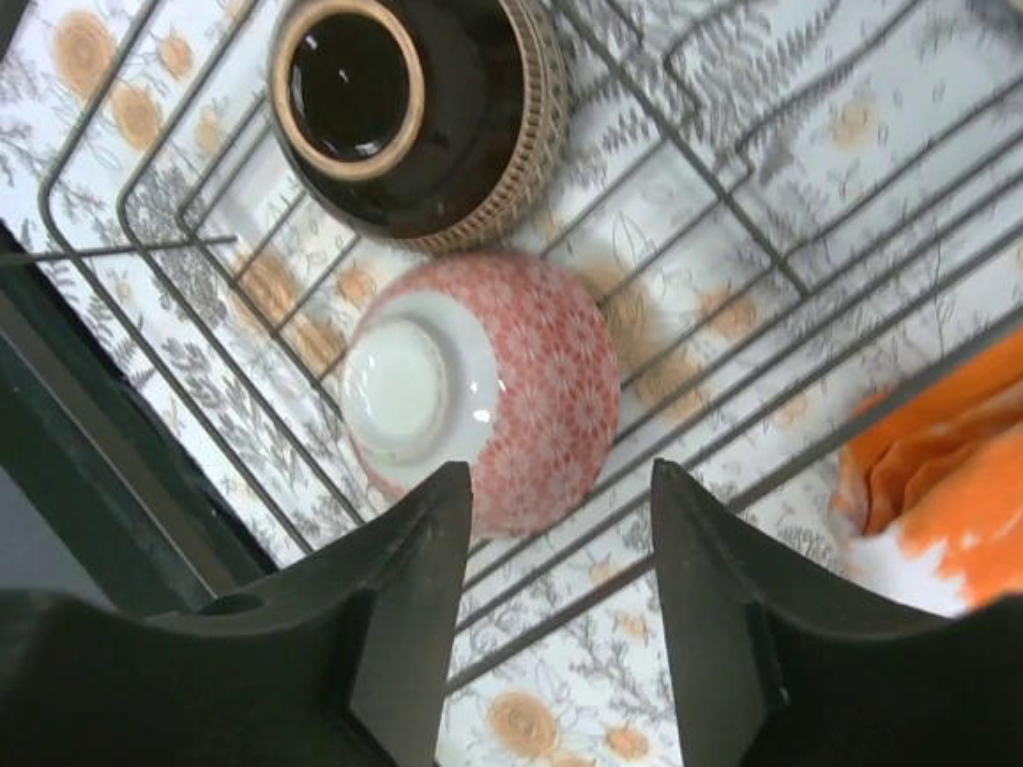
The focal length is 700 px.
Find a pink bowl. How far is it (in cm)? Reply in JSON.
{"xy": [481, 363], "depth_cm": 22.7}
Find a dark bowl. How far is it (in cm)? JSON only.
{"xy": [417, 83], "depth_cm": 20.6}
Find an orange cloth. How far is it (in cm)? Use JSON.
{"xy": [1002, 469], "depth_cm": 20.1}
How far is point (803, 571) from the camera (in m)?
0.087
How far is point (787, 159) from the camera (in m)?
0.259
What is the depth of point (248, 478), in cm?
37.6
